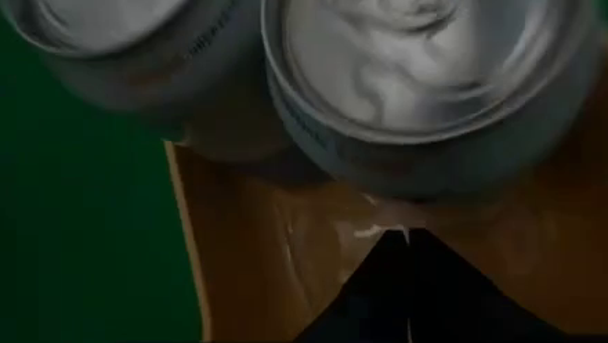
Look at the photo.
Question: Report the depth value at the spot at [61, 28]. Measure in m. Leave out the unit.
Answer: 0.102

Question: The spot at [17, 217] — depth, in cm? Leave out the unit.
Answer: 26.4

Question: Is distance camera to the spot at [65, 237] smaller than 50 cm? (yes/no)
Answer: yes

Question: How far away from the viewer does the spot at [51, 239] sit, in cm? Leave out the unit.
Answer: 25.3

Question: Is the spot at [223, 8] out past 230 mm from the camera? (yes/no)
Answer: no

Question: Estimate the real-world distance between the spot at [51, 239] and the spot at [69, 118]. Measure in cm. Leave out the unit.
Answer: 6.9

